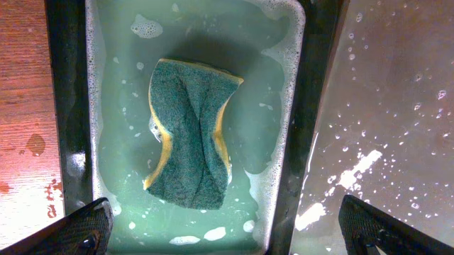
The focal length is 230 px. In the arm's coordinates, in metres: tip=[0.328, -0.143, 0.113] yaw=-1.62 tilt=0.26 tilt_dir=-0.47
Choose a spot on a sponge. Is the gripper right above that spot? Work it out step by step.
Sponge: pixel (190, 134)
Where the gripper would land: (213, 143)
Offset right in the image ≈ -0.019 m
Offset up in the image ≈ 0.007 m
Image right, in the arm's axes = (cos(yaw), sin(yaw)) = (cos(-1.62), sin(-1.62)) = (-0.049, -0.999)
Image up, in the arm's axes = (-sin(yaw), cos(yaw)) = (0.999, -0.049)
Move = offset right × image right + offset up × image up = -0.019 × (-0.049, -0.999) + 0.007 × (0.999, -0.049) = (0.008, 0.019) m
New position = tip + move = (0.328, -0.143) + (0.008, 0.019) = (0.336, -0.124) m
Length of the move = √(0.008² + 0.019²) = 0.021 m
Lined up (within 0.02 m)? 0.021 ≥ 0.02, so no
